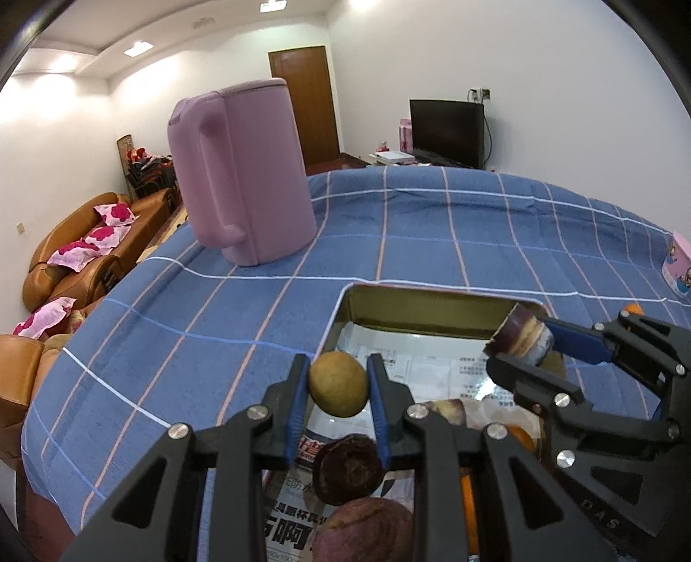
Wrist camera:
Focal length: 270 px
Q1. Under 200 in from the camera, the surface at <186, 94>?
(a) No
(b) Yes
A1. (b)

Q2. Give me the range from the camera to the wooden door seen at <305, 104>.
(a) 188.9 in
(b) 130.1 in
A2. (b)

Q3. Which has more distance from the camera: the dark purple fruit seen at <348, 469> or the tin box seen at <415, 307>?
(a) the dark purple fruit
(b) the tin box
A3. (b)

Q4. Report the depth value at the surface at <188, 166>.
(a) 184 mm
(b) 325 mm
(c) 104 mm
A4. (a)

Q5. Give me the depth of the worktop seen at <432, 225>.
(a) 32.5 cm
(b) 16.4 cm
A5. (a)

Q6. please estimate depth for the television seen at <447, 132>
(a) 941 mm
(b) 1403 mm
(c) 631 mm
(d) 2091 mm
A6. (b)

